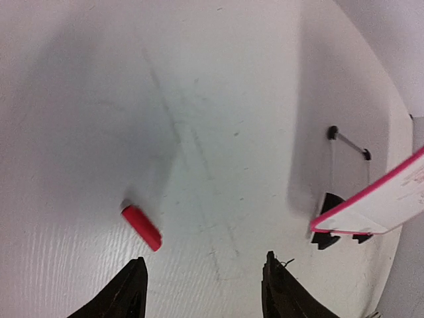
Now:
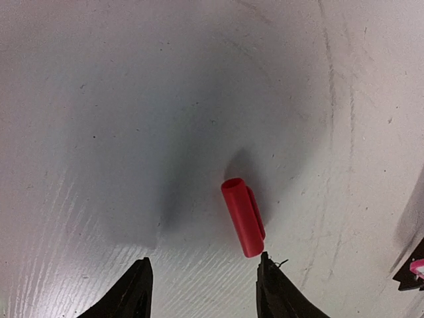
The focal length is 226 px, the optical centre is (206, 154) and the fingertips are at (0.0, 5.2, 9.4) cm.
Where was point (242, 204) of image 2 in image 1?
[139, 220]
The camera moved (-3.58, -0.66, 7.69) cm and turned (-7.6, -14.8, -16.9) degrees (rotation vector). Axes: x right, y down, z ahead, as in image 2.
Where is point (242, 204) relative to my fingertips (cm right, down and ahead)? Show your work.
Same point in image 1: (139, 220)
Lens distortion: too large to triangulate
Depth ≈ 10.2 cm
Right of the camera = (x − centre x) × depth ÷ focal length = (242 − 206) × 10.2 ÷ 226 = 1.6 cm
Down from the camera = (y − centre y) × depth ÷ focal length = (204 − 154) × 10.2 ÷ 226 = 2.3 cm
From the fingertips = (right, down, depth) − fingertips = (1.6, 2.3, 10.2) − (0.0, 5.2, 9.4) = (1.6, -2.9, 0.8) cm
Between the fingers? no
